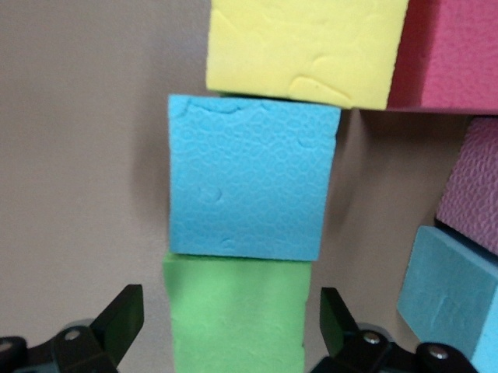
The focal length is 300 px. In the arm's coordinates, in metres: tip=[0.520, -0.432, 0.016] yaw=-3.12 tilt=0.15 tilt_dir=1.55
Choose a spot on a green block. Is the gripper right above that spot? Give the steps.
Green block: pixel (233, 318)
Spot straight below the gripper: (232, 303)
Offset right in the image ≈ 0.003 m
Offset up in the image ≈ 0.017 m (as if seen from straight overhead; perspective puts the point's pixel below the landing spot)
Image right, in the arm's axes = (cos(yaw), sin(yaw)) = (cos(-3.12), sin(-3.12)) = (-1.000, -0.022)
Image up, in the arm's axes = (-sin(yaw), cos(yaw)) = (0.022, -1.000)
Move = offset right · image right + offset up · image up = 0.003 · (-1.000, -0.022) + 0.017 · (0.022, -1.000) = (-0.003, -0.017) m
Target = tip + move = (0.520, -0.432) + (-0.003, -0.017) = (0.517, -0.449) m
Length of the move = √((-0.003)² + (-0.017)²) = 0.017 m
Lined up (within 0.02 m)? 0.017 < 0.02, so yes
